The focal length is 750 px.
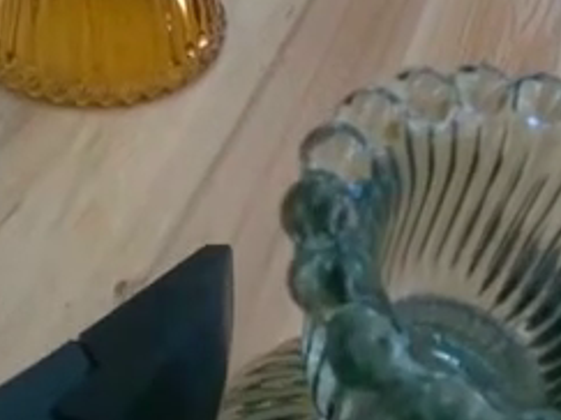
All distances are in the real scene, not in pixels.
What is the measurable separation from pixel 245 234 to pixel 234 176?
18mm

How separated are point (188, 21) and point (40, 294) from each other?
8.1 centimetres

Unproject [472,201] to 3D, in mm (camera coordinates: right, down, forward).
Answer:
(21, -1, 82)

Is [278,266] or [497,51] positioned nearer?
[278,266]

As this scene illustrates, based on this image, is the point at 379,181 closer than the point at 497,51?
Yes

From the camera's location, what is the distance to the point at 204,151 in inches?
7.35

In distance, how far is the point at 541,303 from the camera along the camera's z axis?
0.292ft

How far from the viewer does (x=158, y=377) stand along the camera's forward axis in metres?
0.07

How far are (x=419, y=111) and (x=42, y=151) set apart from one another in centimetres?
12.6

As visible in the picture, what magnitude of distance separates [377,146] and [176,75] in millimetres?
131

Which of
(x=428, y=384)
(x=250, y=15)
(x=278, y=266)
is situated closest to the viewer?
(x=428, y=384)

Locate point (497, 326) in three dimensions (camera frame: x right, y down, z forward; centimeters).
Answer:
(2.7, 1.4, 9.3)

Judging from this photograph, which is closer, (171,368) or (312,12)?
(171,368)

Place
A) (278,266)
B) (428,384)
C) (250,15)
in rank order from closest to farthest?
(428,384), (278,266), (250,15)

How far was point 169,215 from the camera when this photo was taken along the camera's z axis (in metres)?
0.17

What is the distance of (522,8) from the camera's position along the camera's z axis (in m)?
0.25

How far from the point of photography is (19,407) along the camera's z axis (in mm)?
64

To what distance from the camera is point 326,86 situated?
0.684 ft

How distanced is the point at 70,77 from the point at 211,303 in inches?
4.48

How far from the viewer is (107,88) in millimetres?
187

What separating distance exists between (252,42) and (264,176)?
2.06 inches

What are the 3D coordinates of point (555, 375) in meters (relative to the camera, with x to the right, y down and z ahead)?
(0.032, 0.019, 0.088)

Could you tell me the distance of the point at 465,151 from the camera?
3.10 inches
